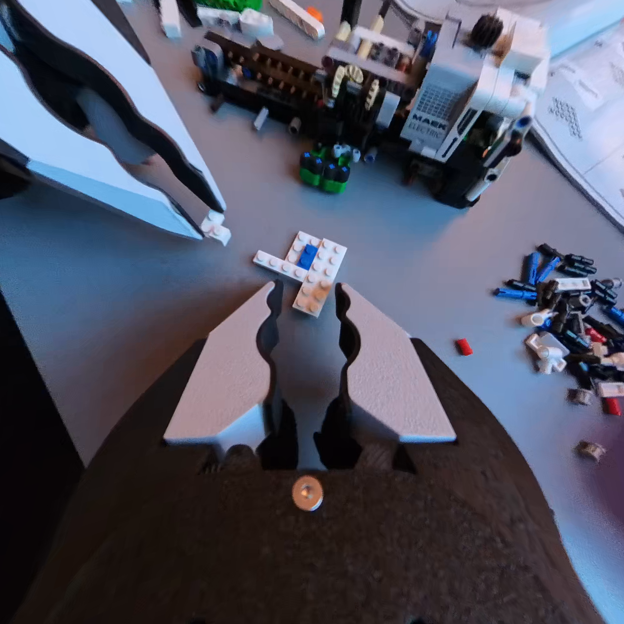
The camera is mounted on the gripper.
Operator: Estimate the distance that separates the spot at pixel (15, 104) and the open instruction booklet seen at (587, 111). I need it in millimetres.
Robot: 356 millimetres.
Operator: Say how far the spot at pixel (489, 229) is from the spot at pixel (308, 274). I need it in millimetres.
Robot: 133 millimetres.
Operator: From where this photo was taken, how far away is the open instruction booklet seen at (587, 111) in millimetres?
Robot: 210 millimetres.
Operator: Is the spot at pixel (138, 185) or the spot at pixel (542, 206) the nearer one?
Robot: The spot at pixel (138, 185).
